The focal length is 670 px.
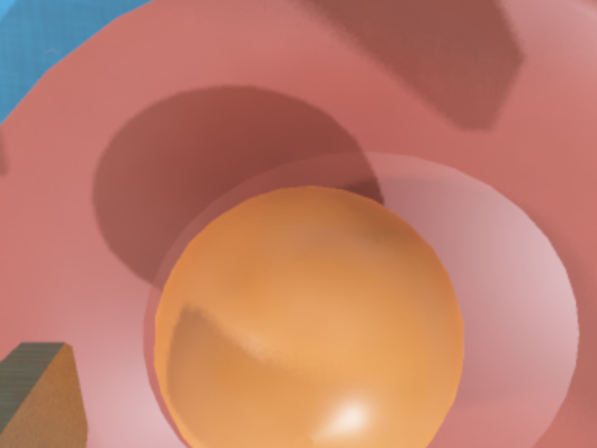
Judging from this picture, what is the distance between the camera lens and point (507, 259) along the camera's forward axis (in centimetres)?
15.0

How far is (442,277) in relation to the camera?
0.372 ft

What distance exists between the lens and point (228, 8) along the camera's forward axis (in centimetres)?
11.7

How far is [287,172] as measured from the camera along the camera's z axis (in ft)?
0.473

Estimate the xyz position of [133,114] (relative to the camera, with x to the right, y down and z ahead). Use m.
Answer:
(-0.032, -0.021, 0.129)

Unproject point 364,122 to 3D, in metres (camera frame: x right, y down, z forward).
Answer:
(0.014, -0.021, 0.136)

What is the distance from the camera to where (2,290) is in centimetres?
14.4

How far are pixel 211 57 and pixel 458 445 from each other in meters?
0.116

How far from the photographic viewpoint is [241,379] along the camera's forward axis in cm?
9.9

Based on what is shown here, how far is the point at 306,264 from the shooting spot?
10.1cm

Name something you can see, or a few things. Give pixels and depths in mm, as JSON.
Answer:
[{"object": "ball", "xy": [308, 343], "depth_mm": 97}, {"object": "plate", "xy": [536, 225], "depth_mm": 146}]

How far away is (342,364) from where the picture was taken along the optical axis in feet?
0.319
